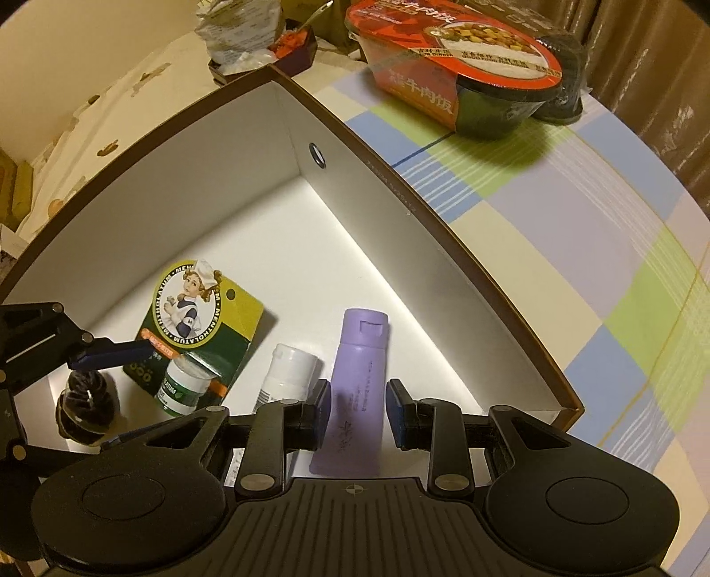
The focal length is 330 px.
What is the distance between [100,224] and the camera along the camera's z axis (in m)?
0.173

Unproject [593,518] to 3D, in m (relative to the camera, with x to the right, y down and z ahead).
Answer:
(0.045, 0.038, 0.039)

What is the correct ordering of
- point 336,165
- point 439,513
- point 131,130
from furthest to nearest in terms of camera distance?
point 131,130, point 336,165, point 439,513

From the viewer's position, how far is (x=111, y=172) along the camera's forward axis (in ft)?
0.500

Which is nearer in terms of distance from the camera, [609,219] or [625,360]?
[625,360]

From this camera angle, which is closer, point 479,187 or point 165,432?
point 165,432

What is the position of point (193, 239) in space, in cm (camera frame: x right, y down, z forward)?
(-11.9, -5.6, 23.5)

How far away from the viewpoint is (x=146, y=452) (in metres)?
0.061

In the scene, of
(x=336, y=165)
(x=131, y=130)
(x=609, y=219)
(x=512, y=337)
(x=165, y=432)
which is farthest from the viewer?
(x=131, y=130)

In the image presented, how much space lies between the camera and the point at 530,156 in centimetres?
24.1

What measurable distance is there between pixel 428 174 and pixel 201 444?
24.3cm

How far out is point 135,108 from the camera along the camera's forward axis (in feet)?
2.408

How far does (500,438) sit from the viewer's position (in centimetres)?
7.1

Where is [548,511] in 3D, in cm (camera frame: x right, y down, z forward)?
(3.7, 3.7, 4.5)

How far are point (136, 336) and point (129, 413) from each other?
0.204 feet

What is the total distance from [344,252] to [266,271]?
5.7cm

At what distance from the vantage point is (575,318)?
198mm

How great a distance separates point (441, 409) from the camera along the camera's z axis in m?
0.088

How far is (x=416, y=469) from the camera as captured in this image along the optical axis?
0.178m

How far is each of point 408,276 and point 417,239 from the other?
0.042 metres

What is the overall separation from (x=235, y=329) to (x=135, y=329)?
10.0 centimetres

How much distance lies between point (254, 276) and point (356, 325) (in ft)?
0.278

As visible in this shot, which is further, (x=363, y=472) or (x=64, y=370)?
(x=64, y=370)
